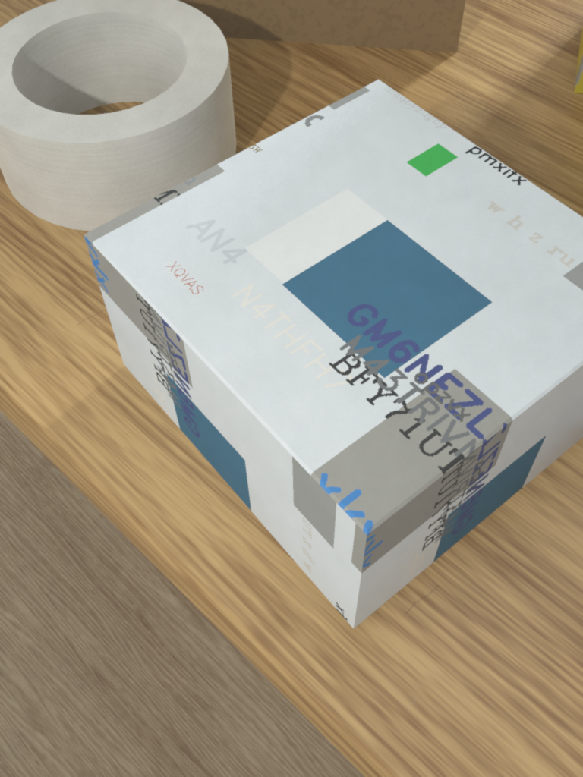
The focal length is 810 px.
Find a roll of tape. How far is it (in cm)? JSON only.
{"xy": [102, 70], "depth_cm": 39.8}
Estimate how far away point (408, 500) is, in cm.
20.4
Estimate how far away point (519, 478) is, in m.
0.27
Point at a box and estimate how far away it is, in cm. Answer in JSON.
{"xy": [357, 334], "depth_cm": 23.4}
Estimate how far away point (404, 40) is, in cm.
43.3
